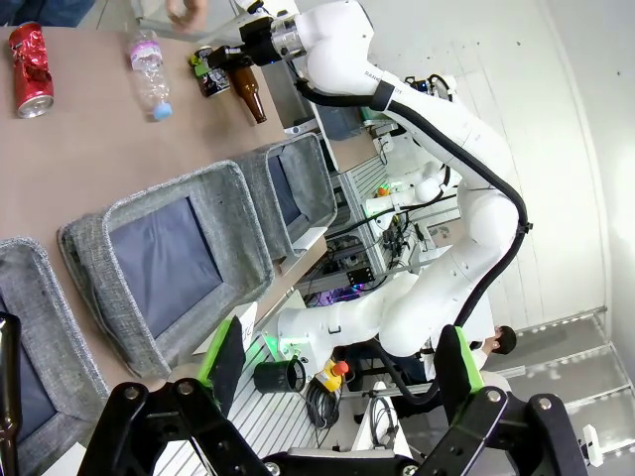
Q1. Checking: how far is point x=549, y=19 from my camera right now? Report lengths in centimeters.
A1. 183.2

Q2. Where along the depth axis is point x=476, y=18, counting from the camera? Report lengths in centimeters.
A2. 205.4

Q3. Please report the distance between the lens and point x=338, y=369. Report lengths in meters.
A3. 0.961

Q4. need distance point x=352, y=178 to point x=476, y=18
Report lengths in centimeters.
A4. 180.4

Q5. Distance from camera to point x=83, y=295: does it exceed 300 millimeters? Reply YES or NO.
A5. YES

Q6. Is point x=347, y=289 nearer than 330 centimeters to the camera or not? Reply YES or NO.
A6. YES

